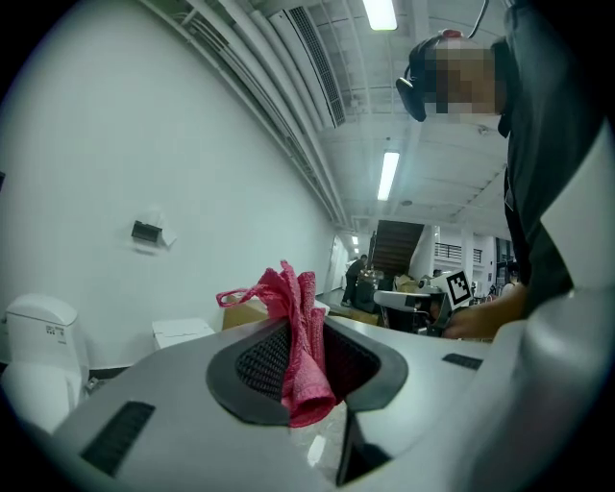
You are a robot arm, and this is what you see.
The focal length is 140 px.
Can you measure the spot at (329, 133) to the cloth located at (300, 345)? In cm, please. No need to be exact. Answer "NOT_FOUND" if you can't see it.
About 229 centimetres.
